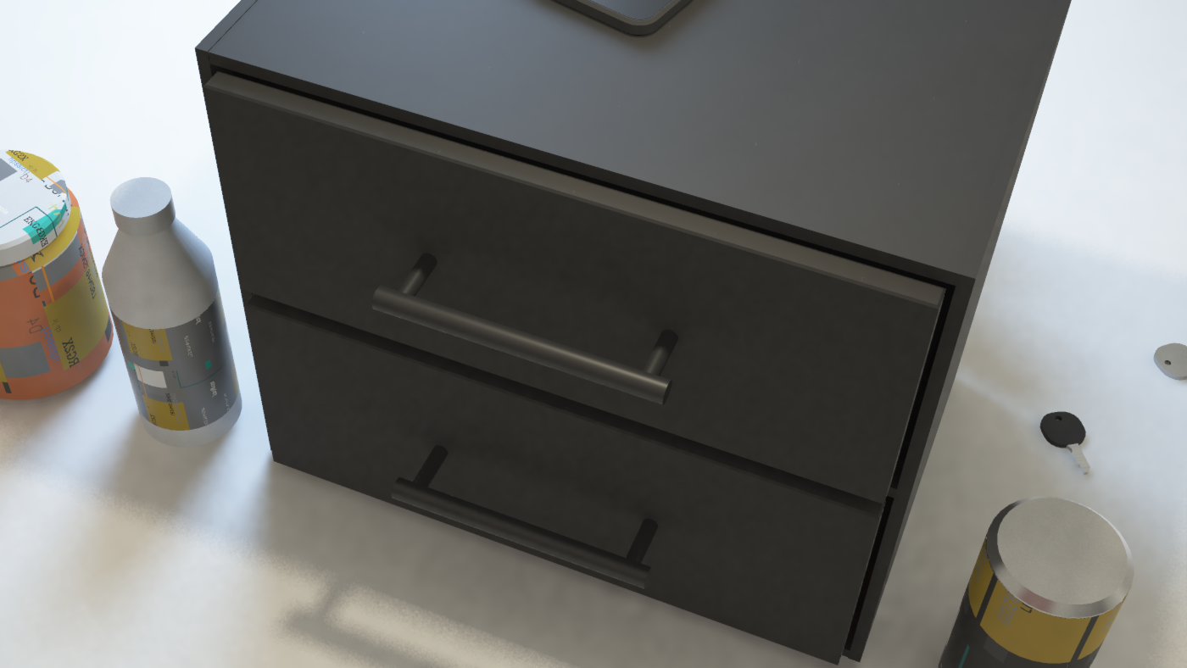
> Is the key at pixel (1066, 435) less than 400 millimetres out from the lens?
nope
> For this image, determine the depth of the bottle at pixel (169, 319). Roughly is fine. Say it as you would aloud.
eight hundred seven millimetres
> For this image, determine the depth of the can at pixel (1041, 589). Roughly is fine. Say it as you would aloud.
six hundred ninety-one millimetres
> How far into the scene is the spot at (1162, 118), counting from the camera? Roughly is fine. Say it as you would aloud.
one thousand one hundred eleven millimetres
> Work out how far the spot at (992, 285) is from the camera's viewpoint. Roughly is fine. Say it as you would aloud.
nine hundred ninety-two millimetres
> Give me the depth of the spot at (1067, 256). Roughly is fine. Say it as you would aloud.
one thousand twelve millimetres
